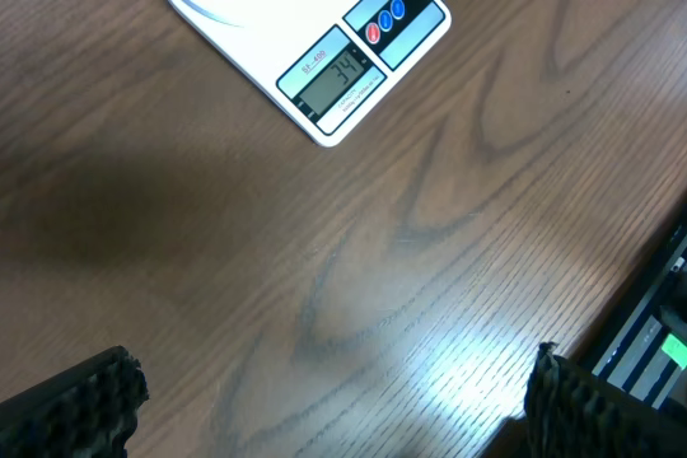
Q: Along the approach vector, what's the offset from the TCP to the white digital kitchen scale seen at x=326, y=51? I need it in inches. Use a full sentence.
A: Counting only the direction the gripper points, the white digital kitchen scale seen at x=326, y=51 is ahead of the jaw tips by 10.3 inches.
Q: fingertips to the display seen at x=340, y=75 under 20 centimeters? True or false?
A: False.
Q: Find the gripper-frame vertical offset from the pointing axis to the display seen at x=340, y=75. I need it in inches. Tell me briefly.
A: Move 1.6 inches up.
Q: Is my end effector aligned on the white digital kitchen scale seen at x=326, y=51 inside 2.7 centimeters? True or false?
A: False.
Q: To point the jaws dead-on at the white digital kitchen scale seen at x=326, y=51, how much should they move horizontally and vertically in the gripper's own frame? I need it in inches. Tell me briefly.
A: Move 0.4 inches to the left and 2.2 inches up.
